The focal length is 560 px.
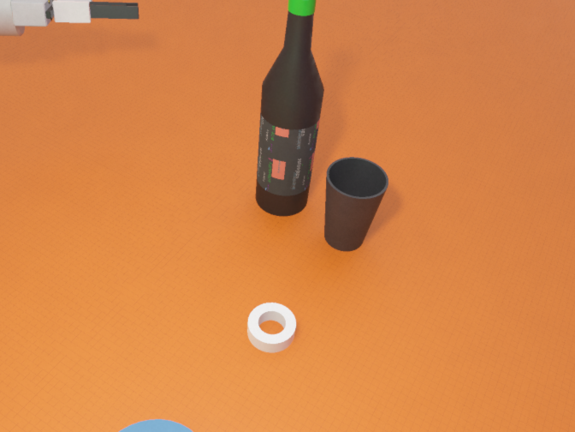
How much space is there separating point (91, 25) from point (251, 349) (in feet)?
2.64

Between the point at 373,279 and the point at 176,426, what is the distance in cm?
31.5

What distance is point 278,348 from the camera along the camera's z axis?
2.055 ft

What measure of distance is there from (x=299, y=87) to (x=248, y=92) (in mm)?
368

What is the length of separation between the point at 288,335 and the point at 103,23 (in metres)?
0.81

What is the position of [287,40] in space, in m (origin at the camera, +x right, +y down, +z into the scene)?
(0.000, -0.197, 0.626)

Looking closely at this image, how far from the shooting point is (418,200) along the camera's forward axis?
831 mm

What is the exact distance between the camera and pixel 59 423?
0.55 metres

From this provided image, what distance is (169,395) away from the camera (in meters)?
0.58

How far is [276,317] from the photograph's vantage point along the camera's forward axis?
65.5 cm

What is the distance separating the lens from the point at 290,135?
0.68 m

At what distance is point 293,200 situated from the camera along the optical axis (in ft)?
2.51

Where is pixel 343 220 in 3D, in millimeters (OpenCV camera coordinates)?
(70, 6, 699)

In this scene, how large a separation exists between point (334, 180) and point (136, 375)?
1.104 feet

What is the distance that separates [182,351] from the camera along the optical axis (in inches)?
24.50

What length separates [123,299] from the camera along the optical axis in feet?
2.18

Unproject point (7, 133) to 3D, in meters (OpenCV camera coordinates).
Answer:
(-0.435, -0.128, 0.860)
